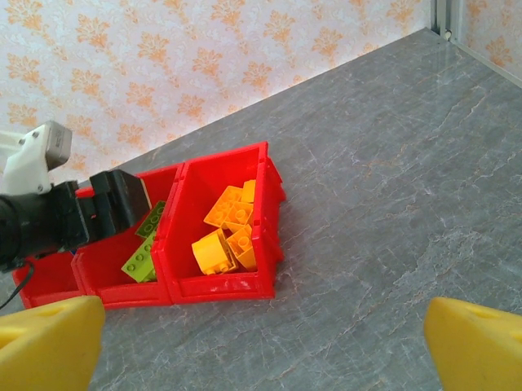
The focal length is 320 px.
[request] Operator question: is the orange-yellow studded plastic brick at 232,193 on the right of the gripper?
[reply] No.
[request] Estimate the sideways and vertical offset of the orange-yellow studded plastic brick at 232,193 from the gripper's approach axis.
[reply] Left: 0.043 metres, down: 0.117 metres.
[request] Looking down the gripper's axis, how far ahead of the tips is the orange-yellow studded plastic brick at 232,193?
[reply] About 0.319 metres.
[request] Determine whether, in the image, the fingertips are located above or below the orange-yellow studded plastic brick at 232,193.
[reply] Below.
